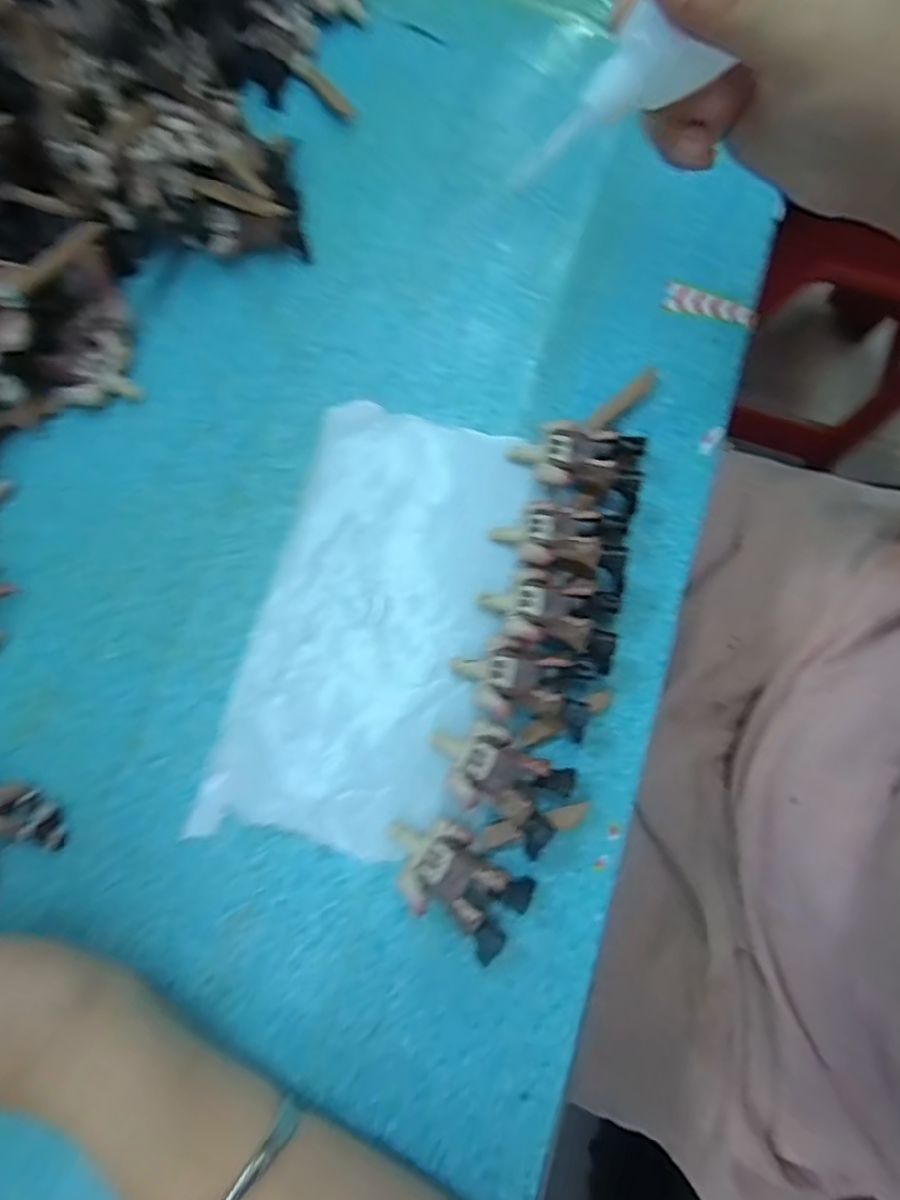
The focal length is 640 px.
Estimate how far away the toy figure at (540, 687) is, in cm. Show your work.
Opposite edges: (452, 664), (605, 707)
Physical size ≈ 6.8 cm
Apparent size = sqrt((605 - 452)^2 + (707 - 664)^2) = 159 px
Distance = focal length * physical size / apparent size = 640 * 6.8 / 159 = 27.4 cm
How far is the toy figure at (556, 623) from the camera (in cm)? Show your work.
Opposite edges: (482, 598), (614, 651)
Physical size ≈ 6.2 cm
Apparent size = sqrt((614 - 482)^2 + (651 - 598)^2) = 142 px
Distance = focal length * physical size / apparent size = 640 * 6.2 / 142 = 27.9 cm
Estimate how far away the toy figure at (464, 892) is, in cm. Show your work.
Opposite edges: (398, 823), (519, 913)
Physical size ≈ 6.0 cm
Apparent size = sqrt((519 - 398)^2 + (913 - 823)^2) = 151 px
Distance = focal length * physical size / apparent size = 640 * 6.0 / 151 = 25.4 cm
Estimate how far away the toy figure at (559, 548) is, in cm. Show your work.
Opposite edges: (491, 533), (625, 572)
Physical size ≈ 6.2 cm
Apparent size = sqrt((625 - 491)^2 + (572 - 533)^2) = 140 px
Distance = focal length * physical size / apparent size = 640 * 6.2 / 140 = 28.3 cm
